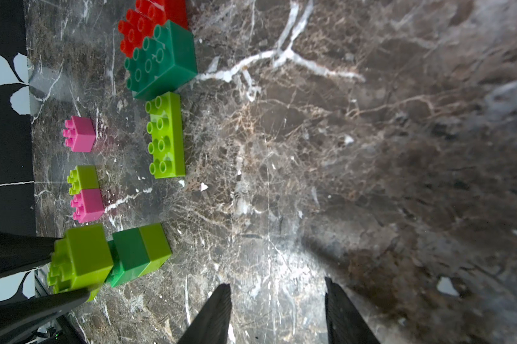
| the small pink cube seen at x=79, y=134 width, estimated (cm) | 4.1 |
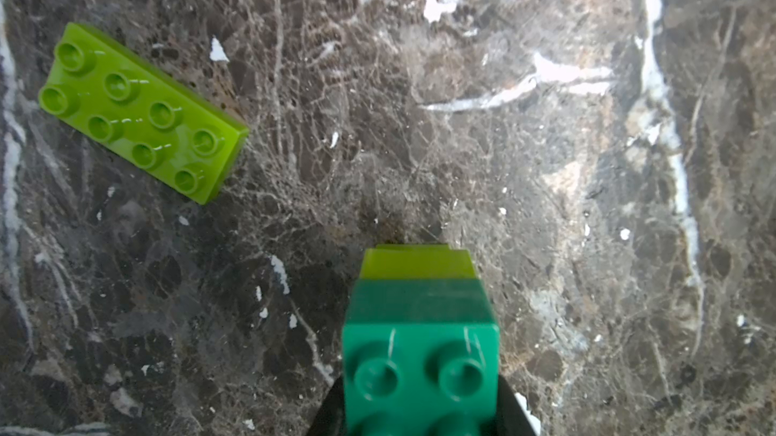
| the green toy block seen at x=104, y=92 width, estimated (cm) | 3.3 |
